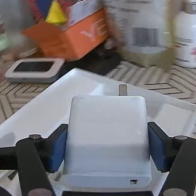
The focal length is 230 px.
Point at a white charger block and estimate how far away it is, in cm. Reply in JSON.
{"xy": [107, 136], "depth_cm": 12.5}
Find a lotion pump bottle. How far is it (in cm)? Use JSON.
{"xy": [192, 35], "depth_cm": 32.3}
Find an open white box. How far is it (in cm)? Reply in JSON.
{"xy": [172, 112], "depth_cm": 22.7}
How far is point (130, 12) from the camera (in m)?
0.33
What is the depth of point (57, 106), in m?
0.25
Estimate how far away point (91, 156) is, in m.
0.12
